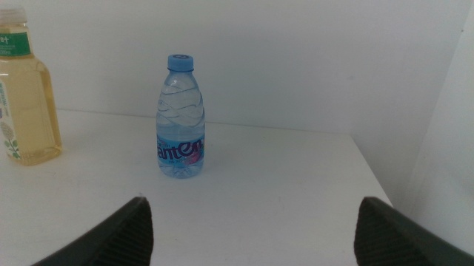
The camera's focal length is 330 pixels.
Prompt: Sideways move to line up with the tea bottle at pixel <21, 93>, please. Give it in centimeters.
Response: About 27.7cm left.

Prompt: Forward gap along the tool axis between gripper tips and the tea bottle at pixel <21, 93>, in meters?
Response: Looks like 0.310m.

